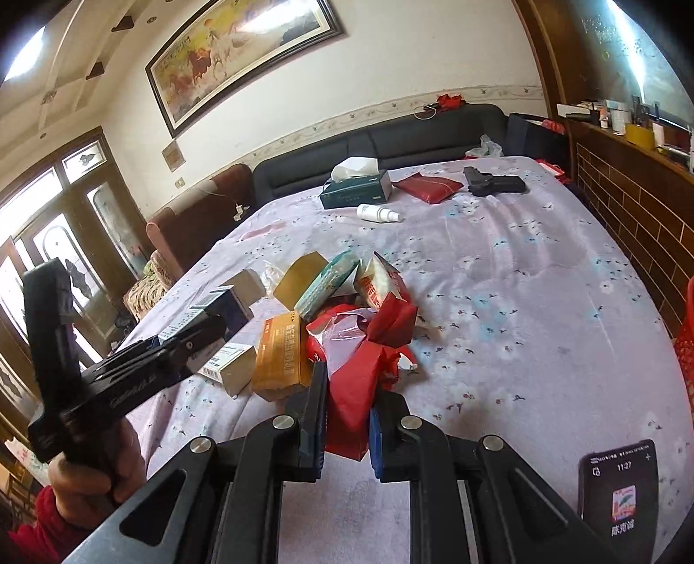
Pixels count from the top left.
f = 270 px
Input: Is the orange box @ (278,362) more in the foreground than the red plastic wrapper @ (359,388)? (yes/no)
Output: no
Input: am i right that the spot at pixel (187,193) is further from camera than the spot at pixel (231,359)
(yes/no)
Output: yes
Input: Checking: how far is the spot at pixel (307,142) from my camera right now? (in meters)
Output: 1.81 metres
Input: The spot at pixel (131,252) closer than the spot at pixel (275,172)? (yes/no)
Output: no
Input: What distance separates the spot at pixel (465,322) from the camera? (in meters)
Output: 0.23 metres
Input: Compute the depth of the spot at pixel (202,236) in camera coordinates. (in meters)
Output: 1.65 metres
